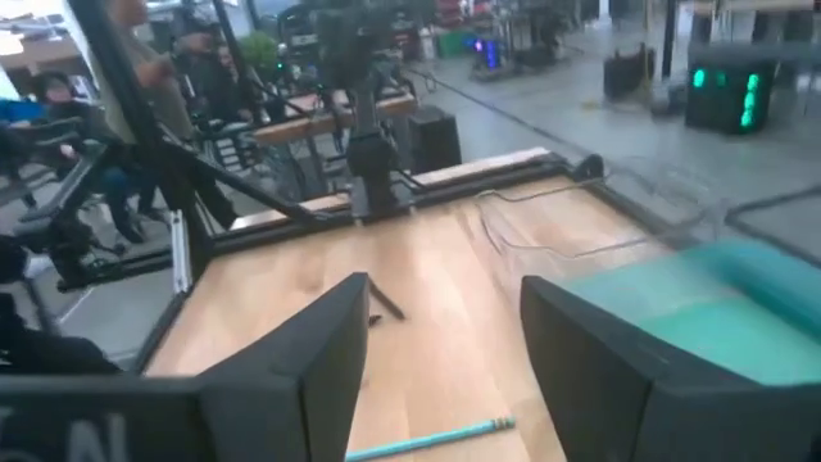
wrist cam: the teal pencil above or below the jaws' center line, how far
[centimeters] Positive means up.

-23.4

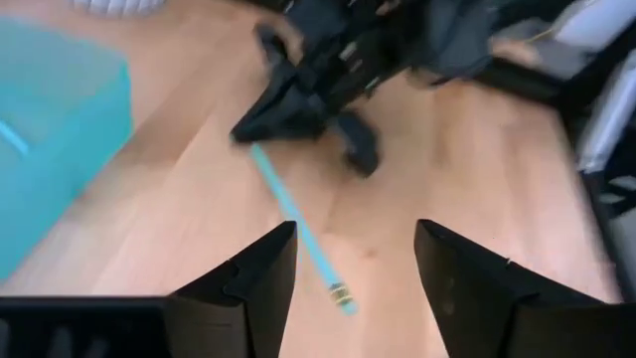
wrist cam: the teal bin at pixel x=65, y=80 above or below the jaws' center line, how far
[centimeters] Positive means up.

+4.5

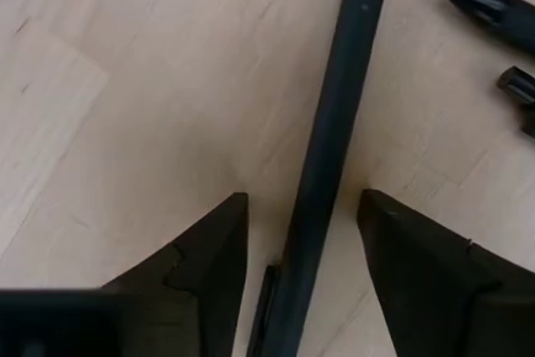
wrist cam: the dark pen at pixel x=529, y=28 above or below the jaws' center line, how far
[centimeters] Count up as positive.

+4.8

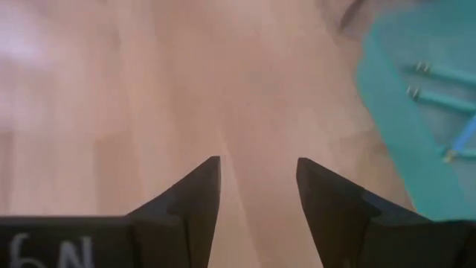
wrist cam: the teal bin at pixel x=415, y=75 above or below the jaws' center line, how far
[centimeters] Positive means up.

+2.8

